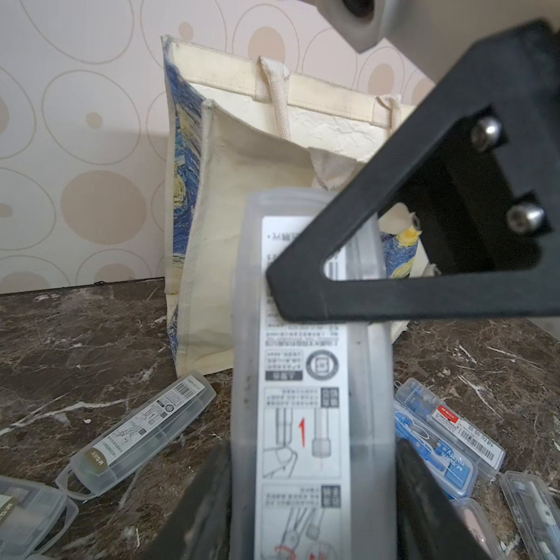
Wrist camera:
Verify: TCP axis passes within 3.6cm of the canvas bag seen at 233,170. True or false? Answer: false
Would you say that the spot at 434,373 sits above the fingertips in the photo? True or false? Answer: true
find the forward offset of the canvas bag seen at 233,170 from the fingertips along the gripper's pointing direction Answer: 6.6in
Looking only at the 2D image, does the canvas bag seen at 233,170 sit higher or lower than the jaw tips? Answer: higher
